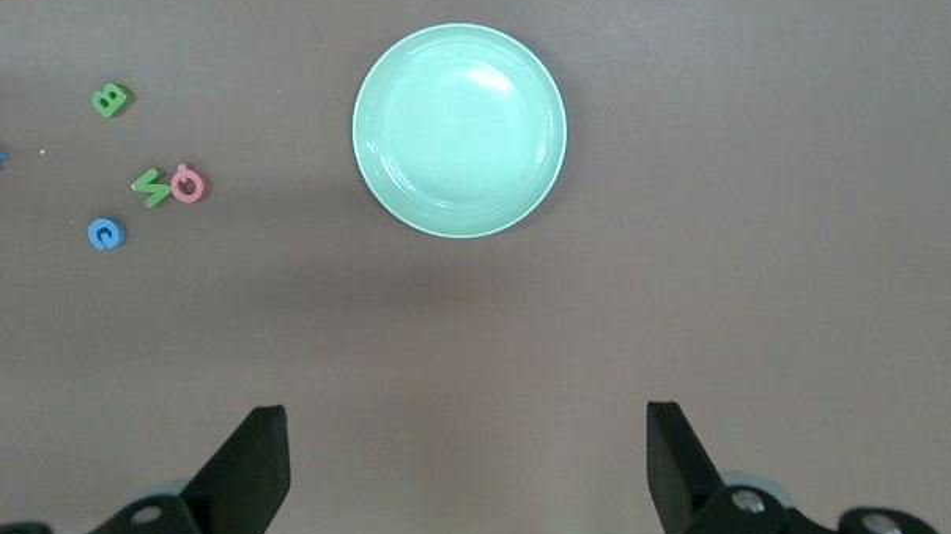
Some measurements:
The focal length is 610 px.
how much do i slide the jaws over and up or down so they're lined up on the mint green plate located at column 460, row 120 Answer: 30 millimetres to the left, then 80 millimetres up
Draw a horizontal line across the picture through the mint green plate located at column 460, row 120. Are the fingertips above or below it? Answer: below
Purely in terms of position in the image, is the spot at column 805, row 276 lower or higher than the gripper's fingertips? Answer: higher
